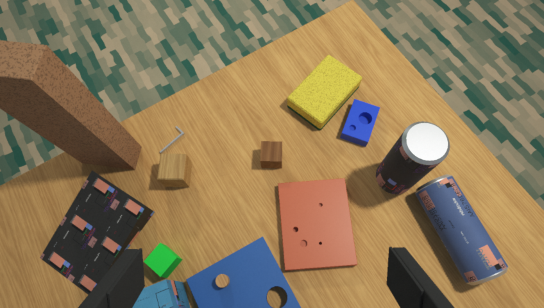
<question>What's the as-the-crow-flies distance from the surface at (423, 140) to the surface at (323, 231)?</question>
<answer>0.18m</answer>
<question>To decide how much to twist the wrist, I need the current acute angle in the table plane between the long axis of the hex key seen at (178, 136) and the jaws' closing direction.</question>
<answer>45 degrees</answer>
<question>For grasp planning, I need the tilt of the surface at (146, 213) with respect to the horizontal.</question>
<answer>90 degrees</answer>
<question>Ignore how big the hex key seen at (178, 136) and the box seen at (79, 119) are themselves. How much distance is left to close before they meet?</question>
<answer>0.03m</answer>
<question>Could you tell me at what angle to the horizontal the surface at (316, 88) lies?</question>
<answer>0 degrees</answer>
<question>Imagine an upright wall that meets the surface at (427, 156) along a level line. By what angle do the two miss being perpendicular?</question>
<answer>2 degrees</answer>
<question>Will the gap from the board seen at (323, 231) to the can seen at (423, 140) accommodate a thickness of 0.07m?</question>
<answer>No</answer>
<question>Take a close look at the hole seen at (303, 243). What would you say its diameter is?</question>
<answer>0.01m</answer>
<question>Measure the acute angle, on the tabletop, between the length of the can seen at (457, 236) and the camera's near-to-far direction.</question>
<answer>18 degrees</answer>
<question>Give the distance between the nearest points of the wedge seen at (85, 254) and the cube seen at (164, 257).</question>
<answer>0.04m</answer>
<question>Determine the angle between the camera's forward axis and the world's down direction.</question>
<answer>21 degrees</answer>
